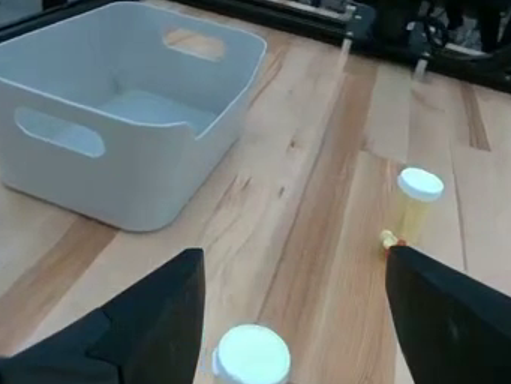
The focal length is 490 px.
For a straight-on approach to the pill bottle at <251, 354>, what lateral and vertical repositioning does the gripper need first?
A) left 1.3 cm, down 6.7 cm
B) left 1.3 cm, up 6.7 cm
-> A
how far r the fingers from the basket at <114, 89>
A) 37.7 cm
B) 17.6 cm
-> A
Quick one: depth of the pill bottle at <251, 354>?
A) 9.7 cm
B) 34.4 cm
C) 18.3 cm
D) 64.8 cm
-> C
